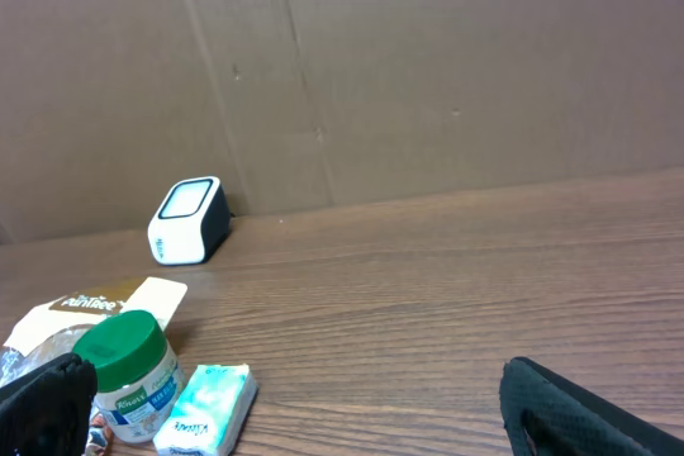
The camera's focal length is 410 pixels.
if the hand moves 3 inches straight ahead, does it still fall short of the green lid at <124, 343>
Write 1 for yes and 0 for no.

1

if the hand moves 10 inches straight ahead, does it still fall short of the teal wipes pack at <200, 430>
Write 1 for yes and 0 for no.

0

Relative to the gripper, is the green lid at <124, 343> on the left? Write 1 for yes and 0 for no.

1

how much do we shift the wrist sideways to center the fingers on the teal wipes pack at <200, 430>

For the teal wipes pack at <200, 430>: 7.4 centimeters to the left.

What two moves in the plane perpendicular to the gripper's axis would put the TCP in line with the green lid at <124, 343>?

The alignment correction needed for the green lid at <124, 343> in the gripper's own frame is 13.5 centimeters to the left and 13.4 centimeters down.

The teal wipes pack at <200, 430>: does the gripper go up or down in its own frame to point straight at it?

To aim directly at the teal wipes pack at <200, 430>, the end effector must shift, in its own frame, down.

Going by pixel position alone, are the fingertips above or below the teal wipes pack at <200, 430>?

In the shot, the fingertips are above the teal wipes pack at <200, 430>.

